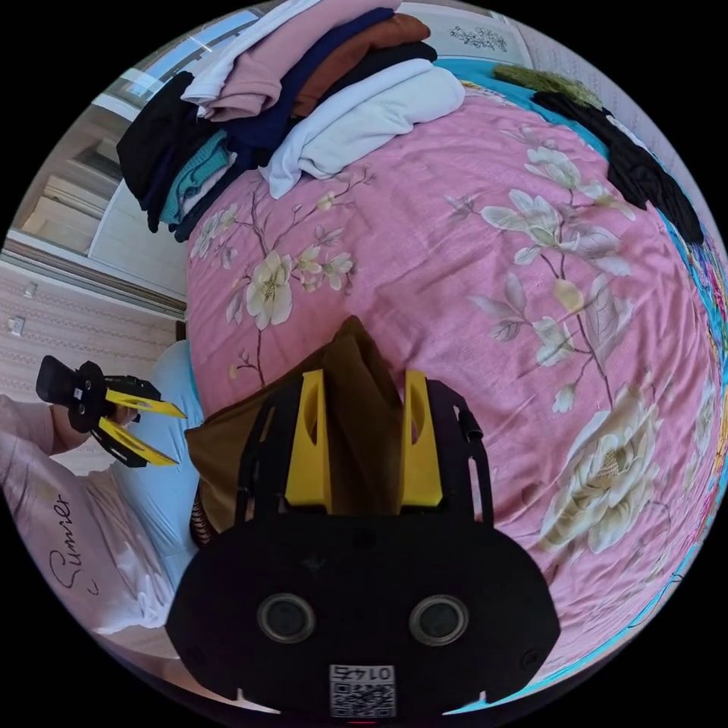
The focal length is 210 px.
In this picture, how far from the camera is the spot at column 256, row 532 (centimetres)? It's 4cm away.
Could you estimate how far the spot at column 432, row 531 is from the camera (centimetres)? I'd say 4cm.
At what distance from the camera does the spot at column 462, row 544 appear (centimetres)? The spot at column 462, row 544 sits about 4cm away.
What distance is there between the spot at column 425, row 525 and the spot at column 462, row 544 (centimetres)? ~1cm
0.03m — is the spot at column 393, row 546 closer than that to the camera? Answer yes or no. no
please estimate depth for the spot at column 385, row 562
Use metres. Somewhere near 0.04m.
